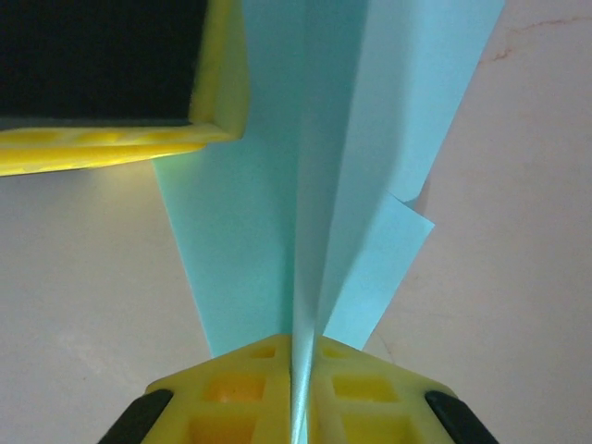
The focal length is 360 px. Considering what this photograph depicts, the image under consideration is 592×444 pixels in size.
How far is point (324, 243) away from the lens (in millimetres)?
108

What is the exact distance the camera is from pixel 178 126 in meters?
0.06

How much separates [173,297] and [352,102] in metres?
0.08

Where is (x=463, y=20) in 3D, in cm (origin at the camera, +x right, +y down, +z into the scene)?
(5.4, -6.4, 11.4)

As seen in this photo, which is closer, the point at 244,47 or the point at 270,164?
the point at 244,47

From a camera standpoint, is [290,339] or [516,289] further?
[516,289]

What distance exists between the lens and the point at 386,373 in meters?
0.07

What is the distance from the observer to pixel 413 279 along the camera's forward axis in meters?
0.11

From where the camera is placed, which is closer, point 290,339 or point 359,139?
point 290,339

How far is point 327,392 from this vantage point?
0.210 ft

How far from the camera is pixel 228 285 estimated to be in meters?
0.11

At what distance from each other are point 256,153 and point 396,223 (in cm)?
4.7

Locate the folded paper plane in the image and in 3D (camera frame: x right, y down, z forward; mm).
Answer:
(259, 240), at (-10, 6, 108)

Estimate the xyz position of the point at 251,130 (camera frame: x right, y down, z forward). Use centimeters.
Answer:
(-1.3, -2.8, 11.2)

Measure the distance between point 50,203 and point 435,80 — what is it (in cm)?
12.6

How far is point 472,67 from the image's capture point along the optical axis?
0.374 ft

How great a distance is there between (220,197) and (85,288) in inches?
1.95

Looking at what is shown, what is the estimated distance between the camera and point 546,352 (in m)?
0.10
